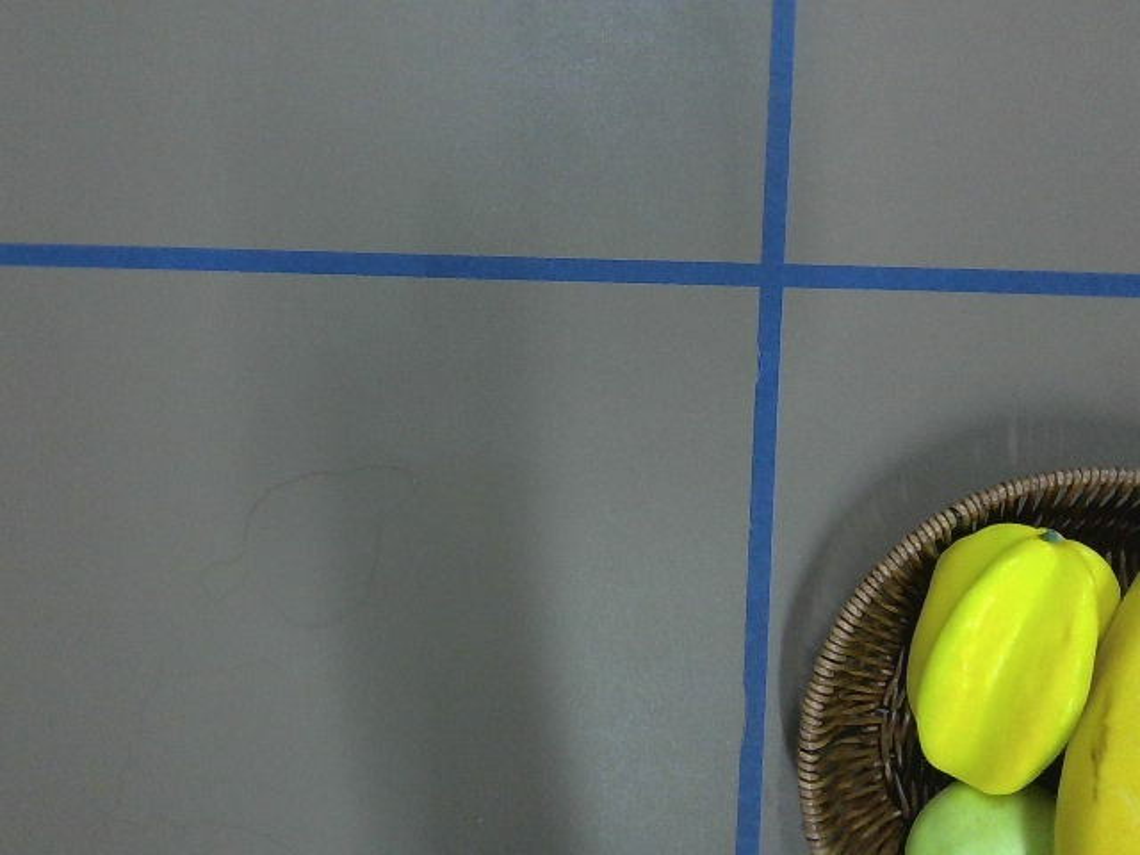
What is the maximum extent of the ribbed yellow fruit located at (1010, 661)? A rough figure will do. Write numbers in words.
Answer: ten centimetres
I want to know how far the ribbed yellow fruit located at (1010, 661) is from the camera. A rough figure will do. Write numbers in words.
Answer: twenty-nine centimetres
